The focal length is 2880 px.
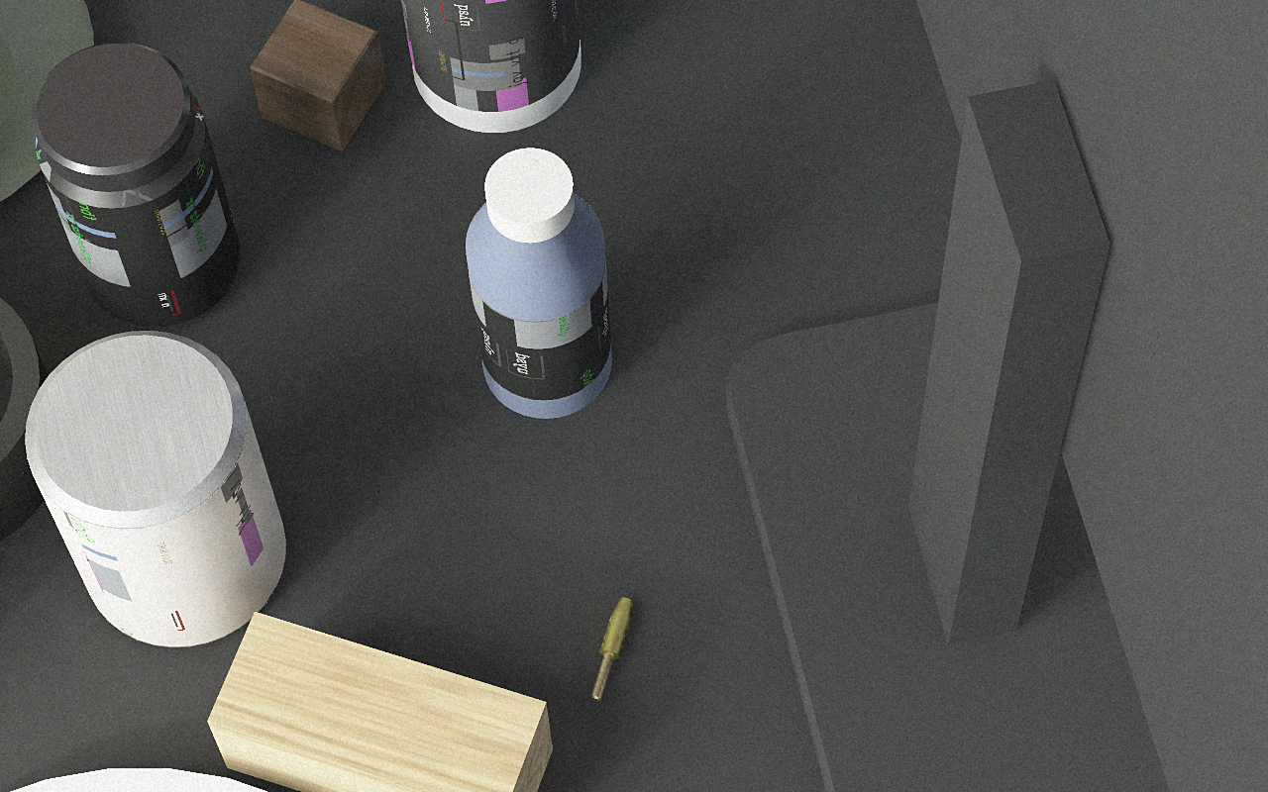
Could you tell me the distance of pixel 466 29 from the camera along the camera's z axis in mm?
1075

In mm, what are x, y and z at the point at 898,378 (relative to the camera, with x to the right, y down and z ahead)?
(99, -6, 1071)

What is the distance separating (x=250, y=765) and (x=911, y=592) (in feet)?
0.795

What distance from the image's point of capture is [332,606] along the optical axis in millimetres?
1045

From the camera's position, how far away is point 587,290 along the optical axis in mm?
1009

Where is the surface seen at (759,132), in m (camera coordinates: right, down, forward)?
(0.049, -0.104, 1.135)

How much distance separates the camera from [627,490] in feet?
3.490

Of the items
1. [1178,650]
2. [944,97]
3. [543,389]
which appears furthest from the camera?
[944,97]

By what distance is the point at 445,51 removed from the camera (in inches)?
43.08

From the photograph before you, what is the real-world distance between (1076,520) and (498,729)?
228 mm

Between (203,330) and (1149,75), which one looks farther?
(203,330)

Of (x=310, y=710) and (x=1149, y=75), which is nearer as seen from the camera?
(x=1149, y=75)

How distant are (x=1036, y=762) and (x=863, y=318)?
7.30 inches

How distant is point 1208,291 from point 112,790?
1.509 ft

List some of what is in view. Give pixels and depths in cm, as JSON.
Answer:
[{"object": "jar", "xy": [136, 183], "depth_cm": 101.0}, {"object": "bottle", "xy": [539, 287], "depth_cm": 99.6}]

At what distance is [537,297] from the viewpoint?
39.33 inches

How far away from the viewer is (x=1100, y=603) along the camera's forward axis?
3.371 ft

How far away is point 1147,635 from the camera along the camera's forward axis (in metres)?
0.838
